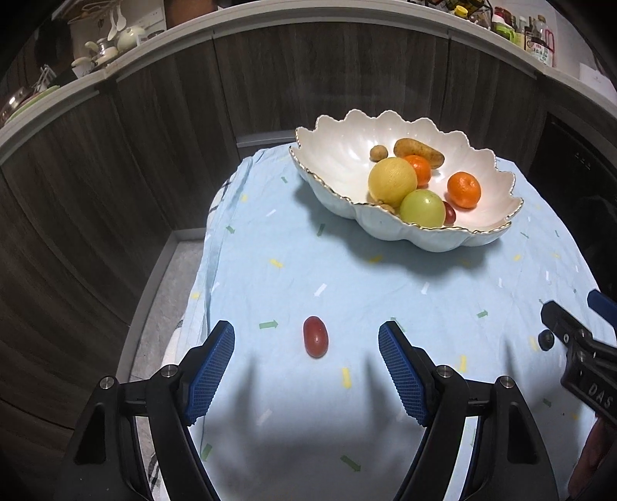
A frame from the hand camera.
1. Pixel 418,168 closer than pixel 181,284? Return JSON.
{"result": true}
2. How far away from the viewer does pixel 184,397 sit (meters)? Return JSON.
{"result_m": 0.061}
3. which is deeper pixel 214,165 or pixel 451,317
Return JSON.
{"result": "pixel 214,165"}
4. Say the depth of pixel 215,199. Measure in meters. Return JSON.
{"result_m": 0.306}
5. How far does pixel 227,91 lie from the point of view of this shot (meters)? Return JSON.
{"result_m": 0.477}
